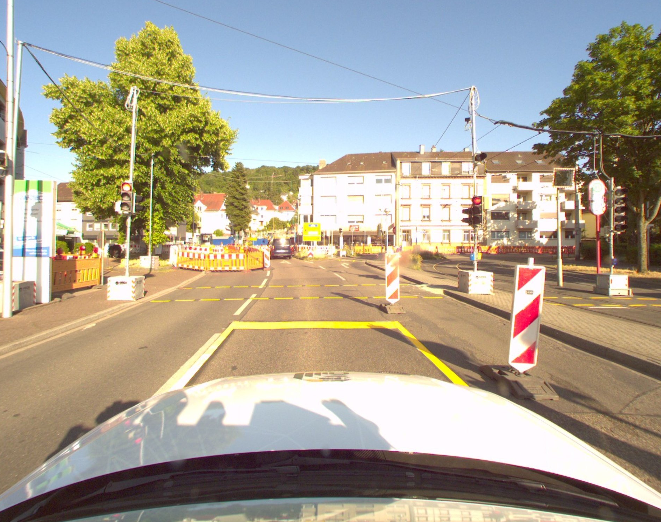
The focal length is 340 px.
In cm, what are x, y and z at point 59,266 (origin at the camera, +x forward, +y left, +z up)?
(945, 781, -15)

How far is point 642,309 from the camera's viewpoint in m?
8.51

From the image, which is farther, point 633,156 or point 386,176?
point 386,176

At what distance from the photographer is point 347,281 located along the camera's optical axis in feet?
43.9

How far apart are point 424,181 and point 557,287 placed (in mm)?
40710

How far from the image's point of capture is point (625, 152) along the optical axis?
15.7 meters

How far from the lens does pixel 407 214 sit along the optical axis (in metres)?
51.3

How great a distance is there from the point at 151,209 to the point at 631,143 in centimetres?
2504

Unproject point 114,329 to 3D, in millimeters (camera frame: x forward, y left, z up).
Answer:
(6184, 3997, -1243)

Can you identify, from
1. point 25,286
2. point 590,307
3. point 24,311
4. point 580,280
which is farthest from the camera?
point 580,280

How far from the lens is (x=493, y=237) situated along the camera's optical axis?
169 feet

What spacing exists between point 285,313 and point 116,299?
5.32 m

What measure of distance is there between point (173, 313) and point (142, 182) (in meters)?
14.9

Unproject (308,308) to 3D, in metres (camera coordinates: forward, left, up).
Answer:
(7.84, 0.52, -1.07)

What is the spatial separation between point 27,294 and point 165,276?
7.63 m

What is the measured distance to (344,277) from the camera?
15148mm

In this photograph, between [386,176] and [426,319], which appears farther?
[386,176]

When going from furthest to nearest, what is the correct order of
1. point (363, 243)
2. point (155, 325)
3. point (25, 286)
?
point (363, 243) → point (25, 286) → point (155, 325)

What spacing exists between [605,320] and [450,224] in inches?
1824

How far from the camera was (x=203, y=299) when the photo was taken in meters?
9.37

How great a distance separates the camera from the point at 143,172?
1779cm

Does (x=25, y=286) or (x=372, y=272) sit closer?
(x=25, y=286)

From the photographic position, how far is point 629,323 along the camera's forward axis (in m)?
6.44
